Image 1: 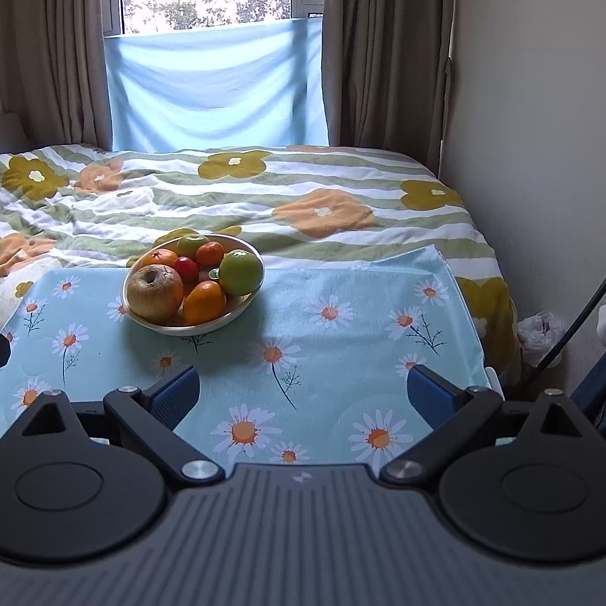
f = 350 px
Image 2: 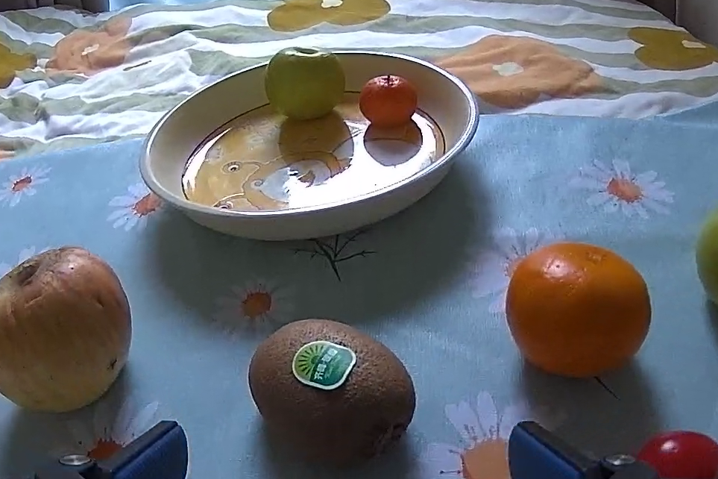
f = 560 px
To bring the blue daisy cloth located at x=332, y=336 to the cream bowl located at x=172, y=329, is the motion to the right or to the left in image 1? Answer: left
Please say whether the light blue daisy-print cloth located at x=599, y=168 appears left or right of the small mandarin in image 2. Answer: right
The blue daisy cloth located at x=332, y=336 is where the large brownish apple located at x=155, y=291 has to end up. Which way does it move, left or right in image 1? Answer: right
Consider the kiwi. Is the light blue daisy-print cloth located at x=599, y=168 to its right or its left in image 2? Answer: right
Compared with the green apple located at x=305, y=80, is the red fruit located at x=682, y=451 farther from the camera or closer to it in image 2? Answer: closer
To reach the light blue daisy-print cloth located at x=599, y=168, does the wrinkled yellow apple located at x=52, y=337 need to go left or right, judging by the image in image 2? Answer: right
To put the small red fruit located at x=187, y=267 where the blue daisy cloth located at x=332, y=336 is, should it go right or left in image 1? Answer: right
